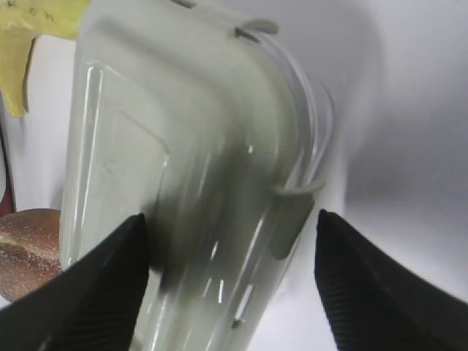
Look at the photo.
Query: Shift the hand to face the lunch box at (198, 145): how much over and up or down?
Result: left: 0.9 centimetres and up: 3.7 centimetres
